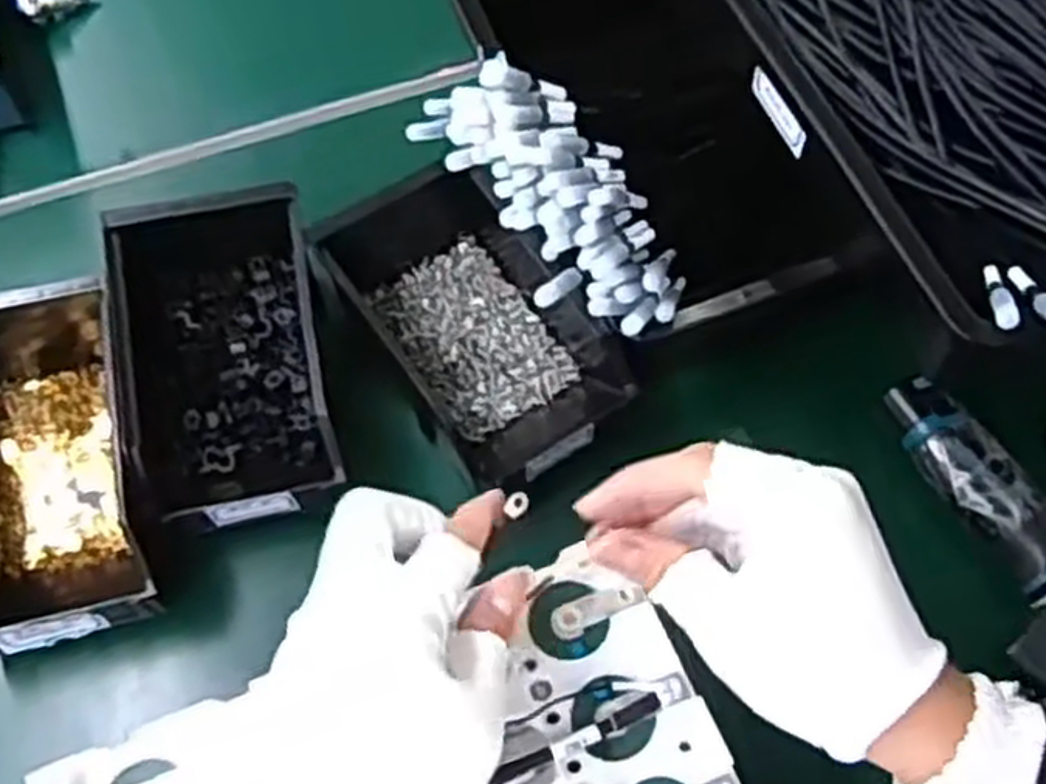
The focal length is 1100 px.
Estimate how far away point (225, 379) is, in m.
0.564
